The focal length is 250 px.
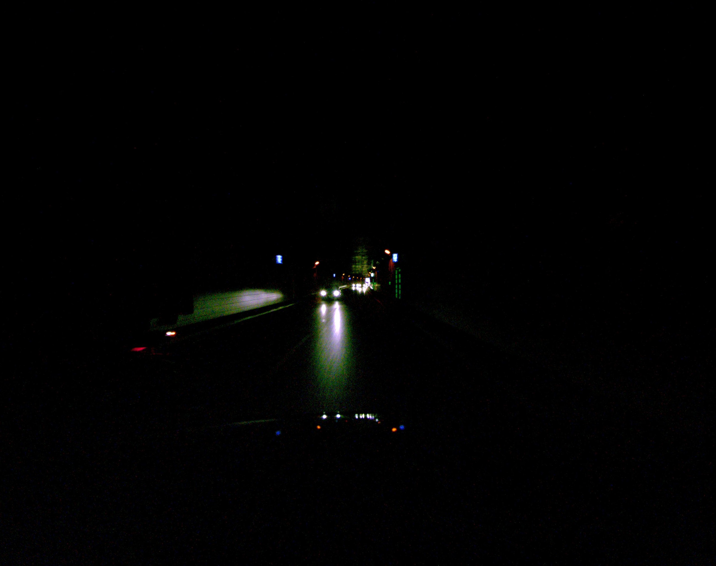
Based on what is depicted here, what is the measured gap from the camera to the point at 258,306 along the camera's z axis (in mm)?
15051

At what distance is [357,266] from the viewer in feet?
149

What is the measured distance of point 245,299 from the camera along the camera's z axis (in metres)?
13.4

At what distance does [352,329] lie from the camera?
9033 mm

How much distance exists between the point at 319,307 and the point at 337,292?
651cm

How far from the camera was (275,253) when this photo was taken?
1778 centimetres

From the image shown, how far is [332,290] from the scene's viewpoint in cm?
2440

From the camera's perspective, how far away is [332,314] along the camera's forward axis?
1364 centimetres

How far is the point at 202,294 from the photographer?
9.73 m

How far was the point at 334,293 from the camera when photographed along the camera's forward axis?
2406cm

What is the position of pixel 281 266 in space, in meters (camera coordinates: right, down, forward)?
(-6.01, -1.46, 19.46)

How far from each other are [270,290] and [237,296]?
4.56 meters

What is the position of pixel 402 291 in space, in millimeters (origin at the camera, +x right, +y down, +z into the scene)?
(2945, 419, 17408)

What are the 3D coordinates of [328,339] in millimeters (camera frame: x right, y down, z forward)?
(-924, 1612, 7542)

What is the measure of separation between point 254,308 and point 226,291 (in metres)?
3.19
